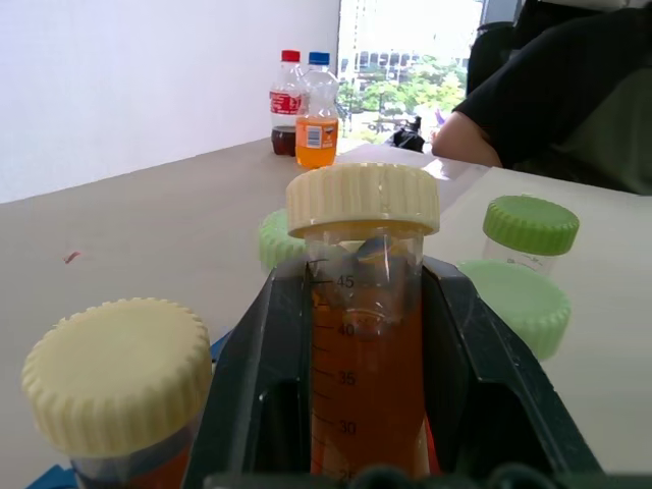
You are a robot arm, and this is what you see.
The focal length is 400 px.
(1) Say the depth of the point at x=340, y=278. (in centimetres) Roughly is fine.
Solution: The depth is 8 centimetres.
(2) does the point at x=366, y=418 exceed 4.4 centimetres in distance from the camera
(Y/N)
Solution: Y
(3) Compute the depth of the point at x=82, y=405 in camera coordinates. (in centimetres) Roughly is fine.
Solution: That's 7 centimetres.
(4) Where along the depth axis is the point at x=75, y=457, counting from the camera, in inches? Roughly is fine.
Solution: It's 3 inches away.
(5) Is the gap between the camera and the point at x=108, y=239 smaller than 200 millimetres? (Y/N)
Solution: N
